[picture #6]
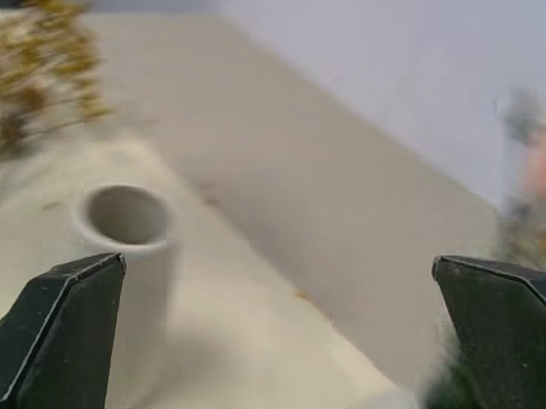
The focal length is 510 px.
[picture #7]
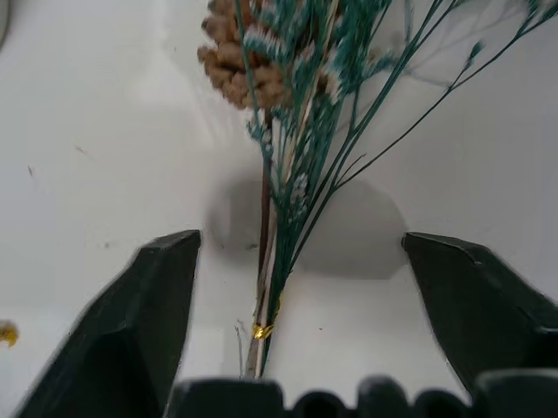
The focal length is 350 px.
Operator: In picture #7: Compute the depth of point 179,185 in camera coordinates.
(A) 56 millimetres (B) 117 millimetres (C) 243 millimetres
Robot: B
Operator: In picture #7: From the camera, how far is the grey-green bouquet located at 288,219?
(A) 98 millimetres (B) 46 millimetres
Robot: A
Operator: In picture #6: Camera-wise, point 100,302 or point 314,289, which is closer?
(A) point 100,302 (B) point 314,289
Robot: A
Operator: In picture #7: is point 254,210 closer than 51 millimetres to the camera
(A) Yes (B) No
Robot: B
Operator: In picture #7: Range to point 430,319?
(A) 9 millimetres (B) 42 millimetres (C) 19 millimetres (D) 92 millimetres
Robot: D
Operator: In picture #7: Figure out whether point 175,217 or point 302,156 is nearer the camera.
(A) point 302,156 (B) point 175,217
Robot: A
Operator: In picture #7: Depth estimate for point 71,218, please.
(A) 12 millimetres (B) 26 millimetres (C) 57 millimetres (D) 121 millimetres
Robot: D
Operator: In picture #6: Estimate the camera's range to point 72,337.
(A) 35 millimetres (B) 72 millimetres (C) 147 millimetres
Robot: B
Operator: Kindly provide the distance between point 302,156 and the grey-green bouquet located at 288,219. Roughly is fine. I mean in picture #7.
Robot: 18 millimetres.
